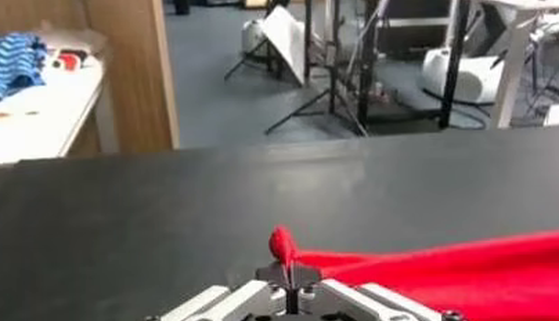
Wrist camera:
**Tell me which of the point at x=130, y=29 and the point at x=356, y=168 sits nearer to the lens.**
Comparing the point at x=130, y=29 with the point at x=356, y=168, the nearer to the camera is the point at x=356, y=168.

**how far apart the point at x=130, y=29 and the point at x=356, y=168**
The actual distance between the point at x=130, y=29 and the point at x=356, y=168 is close to 65.6 cm.

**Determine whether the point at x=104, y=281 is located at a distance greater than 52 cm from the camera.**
no

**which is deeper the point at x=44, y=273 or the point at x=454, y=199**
Comparing the point at x=454, y=199 and the point at x=44, y=273, the more distant object is the point at x=454, y=199.

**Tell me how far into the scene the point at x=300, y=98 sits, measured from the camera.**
The scene depth at the point at x=300, y=98 is 295.8 cm.

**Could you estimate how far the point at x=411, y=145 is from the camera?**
The point at x=411, y=145 appears at a camera distance of 55.6 cm.

